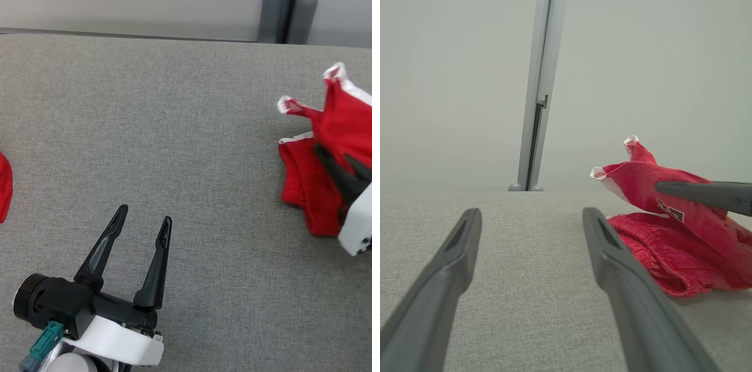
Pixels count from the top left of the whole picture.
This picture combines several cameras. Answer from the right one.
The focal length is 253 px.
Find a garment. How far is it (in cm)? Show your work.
Pixel: (673, 253)
Edges: (625, 161), (732, 290)
Span in the image = sqrt((732 - 625)**2 + (290 - 161)**2) = 168 px
Physical span ~ 17.7 cm
Depth = focal length * physical span / span in the image = 253 * 17.7 / 168 = 26.7 cm
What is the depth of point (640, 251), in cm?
27.1
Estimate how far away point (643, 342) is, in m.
0.057
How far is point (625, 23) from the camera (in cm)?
62.0
